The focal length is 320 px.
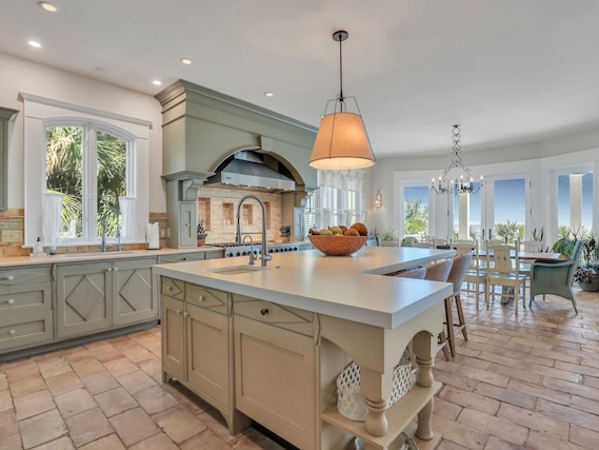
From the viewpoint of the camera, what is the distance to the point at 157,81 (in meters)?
3.90

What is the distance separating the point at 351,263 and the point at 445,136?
4.95 meters

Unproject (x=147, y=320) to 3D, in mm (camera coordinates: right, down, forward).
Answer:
(-1746, 1104, 3734)

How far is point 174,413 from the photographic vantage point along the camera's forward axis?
6.76 ft

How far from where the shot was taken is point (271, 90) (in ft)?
13.5

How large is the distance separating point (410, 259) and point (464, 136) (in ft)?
15.6

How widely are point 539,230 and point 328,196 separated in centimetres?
429

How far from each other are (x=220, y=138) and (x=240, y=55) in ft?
4.35

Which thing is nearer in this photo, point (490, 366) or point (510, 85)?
point (490, 366)

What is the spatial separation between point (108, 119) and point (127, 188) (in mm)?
853

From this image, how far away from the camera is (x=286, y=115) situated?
510cm

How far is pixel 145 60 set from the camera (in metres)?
3.38

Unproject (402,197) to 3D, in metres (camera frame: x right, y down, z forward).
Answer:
(2.63, -0.70, 8.25)

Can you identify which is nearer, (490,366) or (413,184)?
(490,366)

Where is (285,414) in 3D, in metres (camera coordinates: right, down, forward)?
(-0.07, 0.91, 1.56)

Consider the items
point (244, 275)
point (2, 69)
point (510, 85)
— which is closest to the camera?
point (244, 275)

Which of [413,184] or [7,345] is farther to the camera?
[413,184]

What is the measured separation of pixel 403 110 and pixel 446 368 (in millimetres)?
3597

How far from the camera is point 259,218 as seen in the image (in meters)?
5.62

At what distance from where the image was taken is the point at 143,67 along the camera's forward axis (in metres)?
3.55

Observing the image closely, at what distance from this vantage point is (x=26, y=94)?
3365 millimetres

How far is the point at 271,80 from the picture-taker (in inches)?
151

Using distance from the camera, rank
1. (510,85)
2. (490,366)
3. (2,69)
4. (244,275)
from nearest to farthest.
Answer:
(244,275)
(490,366)
(2,69)
(510,85)
